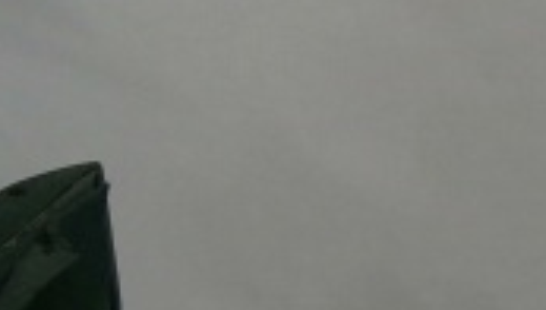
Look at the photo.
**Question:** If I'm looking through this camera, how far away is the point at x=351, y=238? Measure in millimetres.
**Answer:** about 180 mm

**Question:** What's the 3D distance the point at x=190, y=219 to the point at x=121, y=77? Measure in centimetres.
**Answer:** about 5.5 cm

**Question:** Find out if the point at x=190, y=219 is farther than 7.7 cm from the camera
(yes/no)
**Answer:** yes

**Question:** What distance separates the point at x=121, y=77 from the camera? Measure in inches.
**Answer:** about 8.6 in

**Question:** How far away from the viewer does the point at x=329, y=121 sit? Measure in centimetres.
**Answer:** about 19.8 cm

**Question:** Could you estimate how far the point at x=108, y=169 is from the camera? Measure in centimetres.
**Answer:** about 20.2 cm

